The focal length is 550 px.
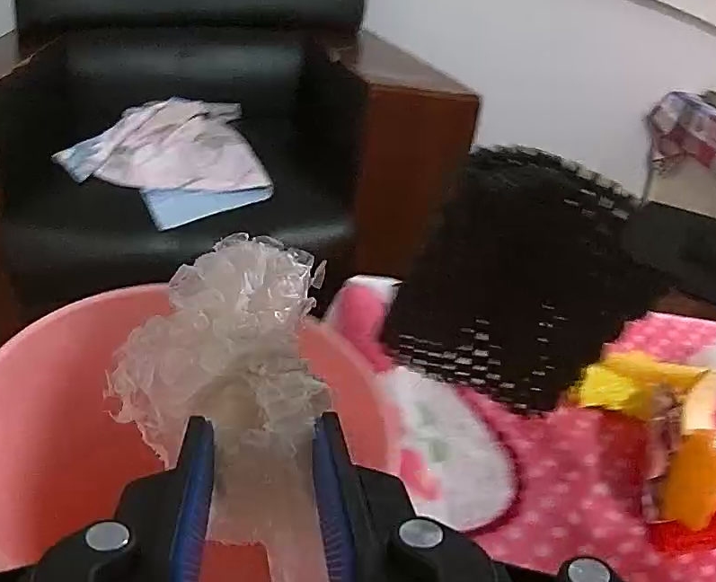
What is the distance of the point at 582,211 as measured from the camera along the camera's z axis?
14.2cm

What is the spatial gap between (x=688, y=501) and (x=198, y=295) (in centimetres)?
28.2

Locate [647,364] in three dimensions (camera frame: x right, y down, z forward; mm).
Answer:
(210, 51, 358)

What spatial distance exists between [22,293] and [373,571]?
853mm

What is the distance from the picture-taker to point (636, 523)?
0.282 m

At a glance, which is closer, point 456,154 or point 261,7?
point 456,154

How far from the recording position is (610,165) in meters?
1.824

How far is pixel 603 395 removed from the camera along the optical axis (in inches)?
13.61

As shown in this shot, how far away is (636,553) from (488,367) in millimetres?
190

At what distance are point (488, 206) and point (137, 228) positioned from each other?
0.693m

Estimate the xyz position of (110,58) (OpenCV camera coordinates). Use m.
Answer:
(-0.511, -0.501, 1.019)

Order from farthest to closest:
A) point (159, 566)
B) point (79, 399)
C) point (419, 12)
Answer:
1. point (419, 12)
2. point (79, 399)
3. point (159, 566)

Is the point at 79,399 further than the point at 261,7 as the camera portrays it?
No

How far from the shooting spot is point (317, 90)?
103.4cm

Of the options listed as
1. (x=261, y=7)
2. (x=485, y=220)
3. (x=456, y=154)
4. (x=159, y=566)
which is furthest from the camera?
(x=261, y=7)

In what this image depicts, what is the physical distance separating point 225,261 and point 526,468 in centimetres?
23.7

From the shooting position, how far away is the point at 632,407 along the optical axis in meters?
0.341

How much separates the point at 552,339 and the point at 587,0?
5.607 ft

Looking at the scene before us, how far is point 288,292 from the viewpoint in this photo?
6.11 inches

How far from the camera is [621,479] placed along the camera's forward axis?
30.9 centimetres

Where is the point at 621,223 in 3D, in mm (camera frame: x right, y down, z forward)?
(75, -19, 143)

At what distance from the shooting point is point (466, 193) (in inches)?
5.67
